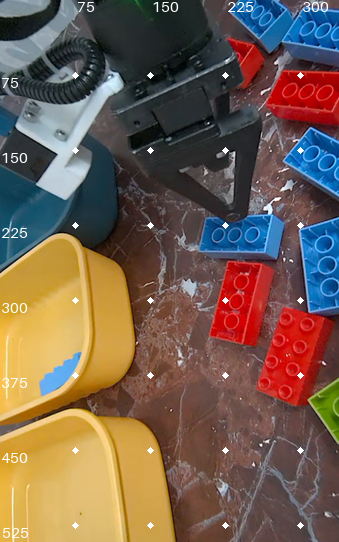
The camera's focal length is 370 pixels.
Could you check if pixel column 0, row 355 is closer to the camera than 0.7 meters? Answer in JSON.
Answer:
{"estimate": true}
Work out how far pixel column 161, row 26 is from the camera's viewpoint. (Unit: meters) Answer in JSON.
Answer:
{"estimate_m": 0.195}
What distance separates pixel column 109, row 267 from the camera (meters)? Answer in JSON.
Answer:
{"estimate_m": 0.389}
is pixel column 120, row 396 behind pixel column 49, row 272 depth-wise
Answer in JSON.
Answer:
{"estimate": false}
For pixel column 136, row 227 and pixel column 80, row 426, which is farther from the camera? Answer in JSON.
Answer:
{"estimate": "pixel column 136, row 227"}
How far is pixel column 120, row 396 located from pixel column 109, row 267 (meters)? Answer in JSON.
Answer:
{"estimate_m": 0.131}
